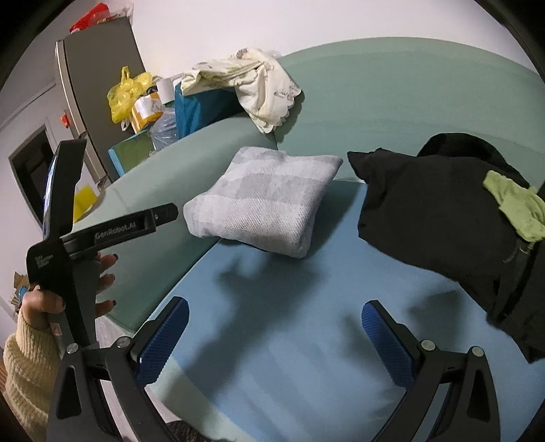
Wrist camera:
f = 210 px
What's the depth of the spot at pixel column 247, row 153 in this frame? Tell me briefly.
Maybe 0.424m.
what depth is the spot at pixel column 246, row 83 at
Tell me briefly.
Looks like 0.474m.
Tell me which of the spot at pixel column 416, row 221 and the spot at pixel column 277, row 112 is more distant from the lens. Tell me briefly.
The spot at pixel column 277, row 112, it's more distant.
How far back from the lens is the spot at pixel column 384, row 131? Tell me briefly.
It's roughly 0.399m from the lens.
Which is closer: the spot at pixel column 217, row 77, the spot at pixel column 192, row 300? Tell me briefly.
The spot at pixel column 192, row 300 is in front.
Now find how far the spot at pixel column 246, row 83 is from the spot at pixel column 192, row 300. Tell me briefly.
Estimated: 0.568m.
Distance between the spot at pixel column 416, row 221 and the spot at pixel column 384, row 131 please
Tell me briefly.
About 0.275m, straight-line.
